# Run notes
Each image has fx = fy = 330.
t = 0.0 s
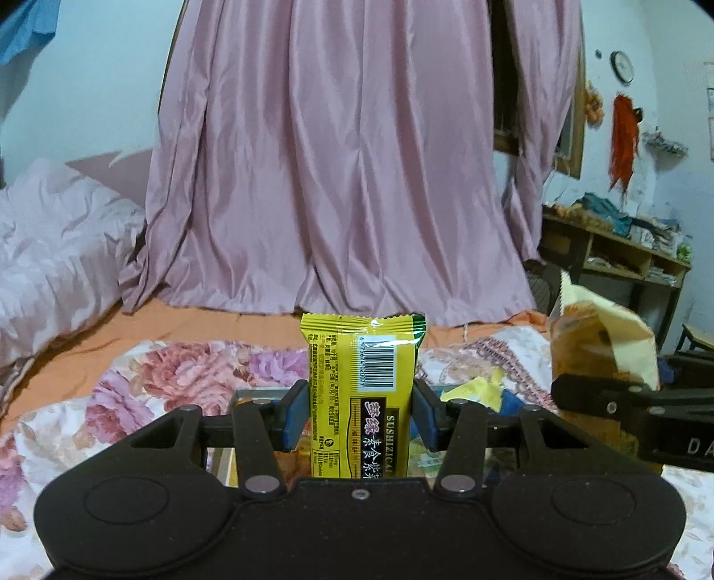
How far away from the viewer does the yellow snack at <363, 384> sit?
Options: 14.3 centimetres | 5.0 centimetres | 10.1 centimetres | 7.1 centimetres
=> 14.3 centimetres
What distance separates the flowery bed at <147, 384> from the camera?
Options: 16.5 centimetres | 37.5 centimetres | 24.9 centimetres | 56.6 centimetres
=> 37.5 centimetres
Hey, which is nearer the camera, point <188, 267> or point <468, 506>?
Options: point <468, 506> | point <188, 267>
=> point <468, 506>
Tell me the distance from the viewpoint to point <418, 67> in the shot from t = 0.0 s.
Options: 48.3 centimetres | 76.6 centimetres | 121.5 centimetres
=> 76.6 centimetres
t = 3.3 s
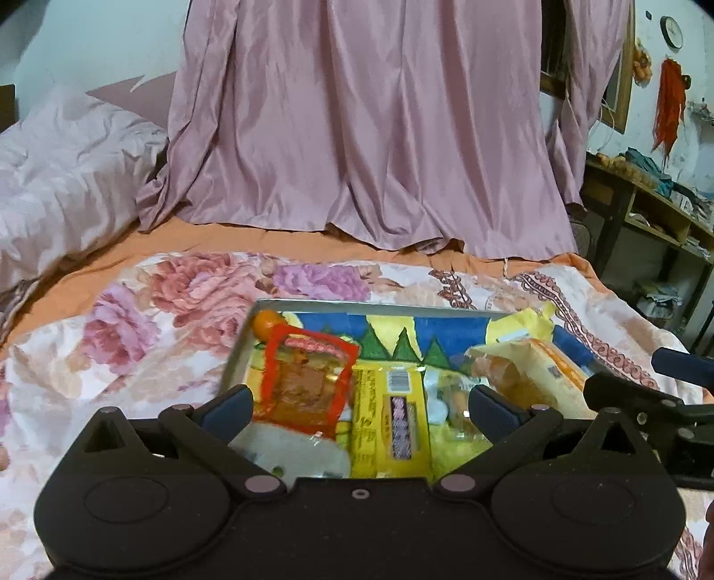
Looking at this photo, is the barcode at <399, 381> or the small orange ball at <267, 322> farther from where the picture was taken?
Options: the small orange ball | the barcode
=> the small orange ball
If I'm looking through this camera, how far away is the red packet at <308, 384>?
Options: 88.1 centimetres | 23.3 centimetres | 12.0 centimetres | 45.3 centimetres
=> 23.3 centimetres
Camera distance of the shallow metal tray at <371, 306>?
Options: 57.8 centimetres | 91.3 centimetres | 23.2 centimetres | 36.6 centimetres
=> 36.6 centimetres
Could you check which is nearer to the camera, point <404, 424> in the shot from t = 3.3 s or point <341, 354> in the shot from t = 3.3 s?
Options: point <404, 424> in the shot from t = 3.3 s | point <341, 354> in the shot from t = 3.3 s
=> point <404, 424> in the shot from t = 3.3 s
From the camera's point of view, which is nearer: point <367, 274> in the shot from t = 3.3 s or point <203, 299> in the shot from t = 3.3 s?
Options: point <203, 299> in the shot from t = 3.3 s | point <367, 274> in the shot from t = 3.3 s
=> point <203, 299> in the shot from t = 3.3 s
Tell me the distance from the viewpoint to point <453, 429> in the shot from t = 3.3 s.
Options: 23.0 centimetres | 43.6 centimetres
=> 23.0 centimetres
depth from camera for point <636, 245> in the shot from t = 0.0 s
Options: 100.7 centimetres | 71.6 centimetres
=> 100.7 centimetres
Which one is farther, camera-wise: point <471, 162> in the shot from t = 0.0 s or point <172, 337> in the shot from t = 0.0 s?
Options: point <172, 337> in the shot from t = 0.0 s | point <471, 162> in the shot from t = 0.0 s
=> point <471, 162> in the shot from t = 0.0 s
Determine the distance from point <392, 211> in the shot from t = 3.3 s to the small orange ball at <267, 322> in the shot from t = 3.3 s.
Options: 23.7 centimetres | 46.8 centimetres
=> 46.8 centimetres
